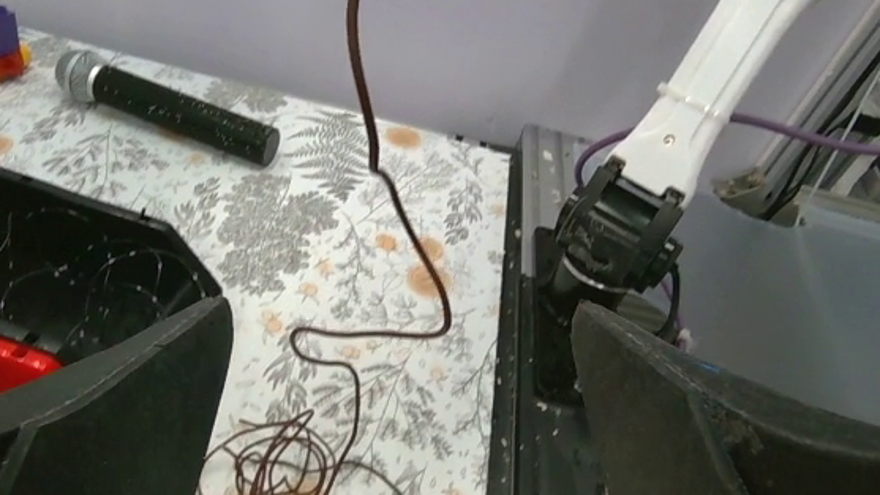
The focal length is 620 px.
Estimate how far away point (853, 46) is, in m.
0.624
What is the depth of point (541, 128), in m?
0.757
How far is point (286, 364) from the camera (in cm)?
45.2
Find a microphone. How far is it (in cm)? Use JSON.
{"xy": [84, 76], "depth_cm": 59.7}
